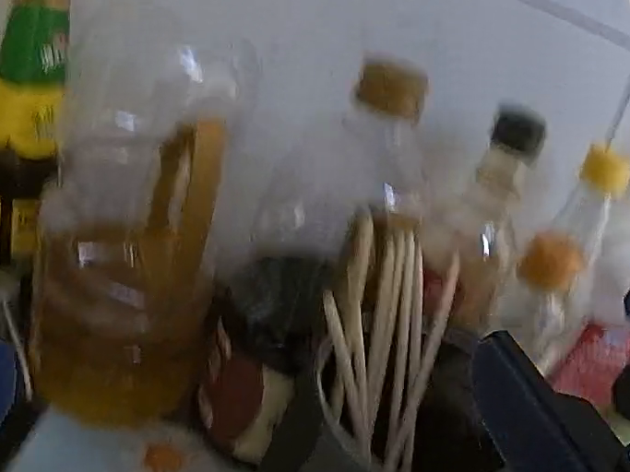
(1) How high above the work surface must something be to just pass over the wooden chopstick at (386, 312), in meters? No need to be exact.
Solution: about 0.19 m
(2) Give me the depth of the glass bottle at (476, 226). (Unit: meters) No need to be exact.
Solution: about 0.32 m
